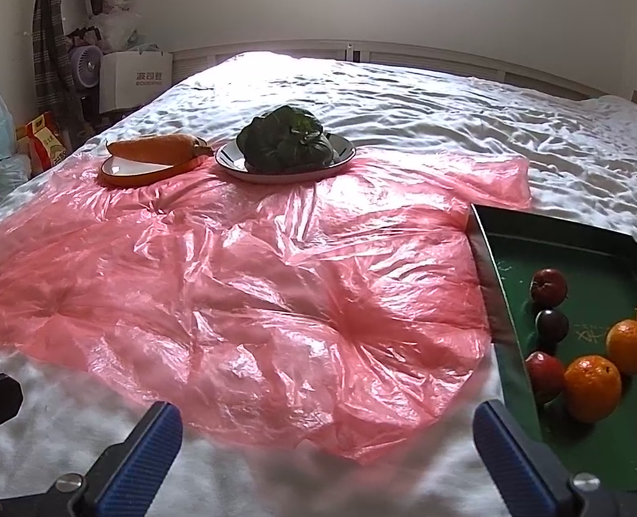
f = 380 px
1. What's the distance from my viewpoint to the surface at (244, 48) (inches)?
74.5 in
2. How far away does the surface at (536, 103) sit from the point where this was shot (inches)?
42.4 in
3. How far away does the surface at (320, 305) sit from the point where this was shot (inches)?
10.4 in
4. does the camera sit more than 9.2 in from the surface at (384, 488)
(yes/no)
No
5. Could you check if the surface at (429, 39) is closer to the camera than 30 in? (yes/no)
No
6. Determine the distance from the surface at (130, 501) to the surface at (244, 48). Report lengths in inches.
89.1 in
7. Is the surface at (406, 324) more distant from the camera than 5 in? (yes/no)
Yes
